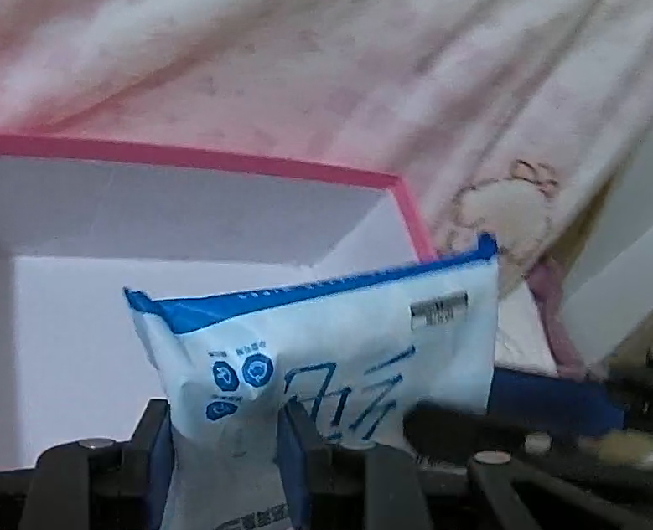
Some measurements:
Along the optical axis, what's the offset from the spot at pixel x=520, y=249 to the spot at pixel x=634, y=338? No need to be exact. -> The spot at pixel x=634, y=338 is farther by 0.32 m.
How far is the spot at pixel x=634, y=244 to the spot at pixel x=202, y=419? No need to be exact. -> Best guess: 0.99 m.
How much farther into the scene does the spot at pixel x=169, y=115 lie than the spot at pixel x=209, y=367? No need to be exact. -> It's 0.19 m deeper.
